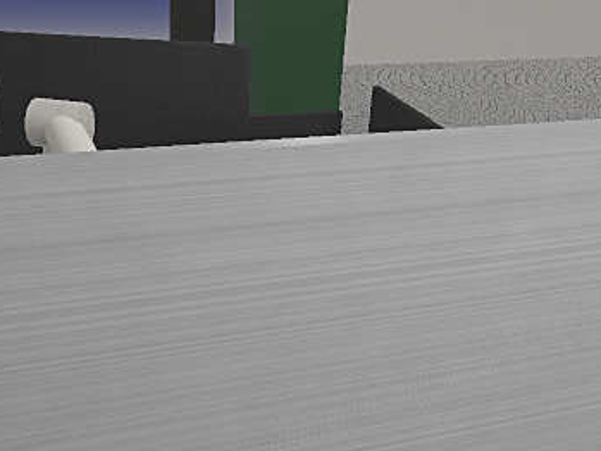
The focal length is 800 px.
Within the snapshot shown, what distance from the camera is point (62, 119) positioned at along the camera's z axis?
1.378 m

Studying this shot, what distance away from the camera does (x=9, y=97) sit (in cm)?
178.7

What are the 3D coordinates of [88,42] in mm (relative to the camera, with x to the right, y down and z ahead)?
(-454, -392, 1739)

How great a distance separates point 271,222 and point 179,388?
19.7 cm

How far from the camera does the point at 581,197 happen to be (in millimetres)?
883

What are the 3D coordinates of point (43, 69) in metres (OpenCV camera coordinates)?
(-0.559, -0.338, 1.763)

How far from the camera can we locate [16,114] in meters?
1.804

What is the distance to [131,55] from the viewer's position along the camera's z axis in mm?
1754

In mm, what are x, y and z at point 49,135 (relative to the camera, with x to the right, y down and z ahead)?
(-428, -154, 1374)

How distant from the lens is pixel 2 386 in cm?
73.8

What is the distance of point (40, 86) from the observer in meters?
1.779

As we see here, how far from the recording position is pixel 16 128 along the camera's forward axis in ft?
5.964

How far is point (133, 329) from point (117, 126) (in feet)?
3.728

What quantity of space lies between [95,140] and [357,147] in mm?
1199

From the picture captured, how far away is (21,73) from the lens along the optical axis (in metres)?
1.765

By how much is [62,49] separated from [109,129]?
199 mm
